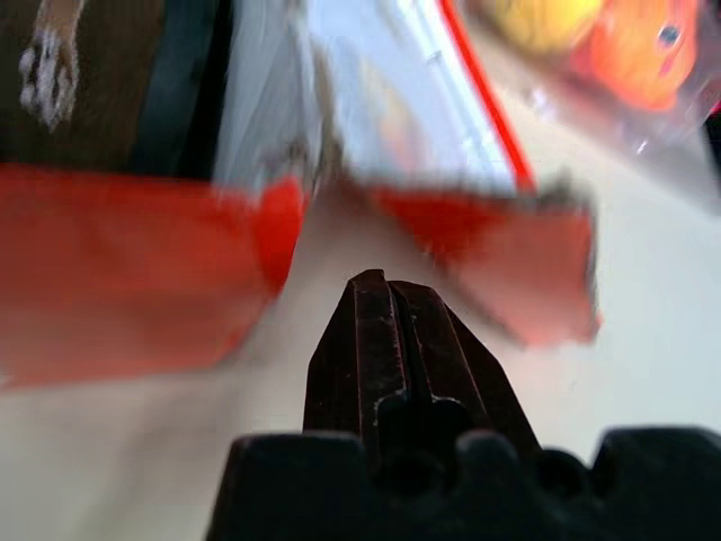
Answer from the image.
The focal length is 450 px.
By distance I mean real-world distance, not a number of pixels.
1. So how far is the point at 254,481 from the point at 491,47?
~25.5 centimetres
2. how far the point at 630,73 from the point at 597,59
~2.8 centimetres
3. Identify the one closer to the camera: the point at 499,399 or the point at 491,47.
the point at 499,399
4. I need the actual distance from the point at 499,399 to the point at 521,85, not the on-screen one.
~23.3 centimetres
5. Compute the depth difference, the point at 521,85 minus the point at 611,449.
~19.4 centimetres
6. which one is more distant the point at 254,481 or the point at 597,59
the point at 597,59
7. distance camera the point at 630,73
~26.4 centimetres
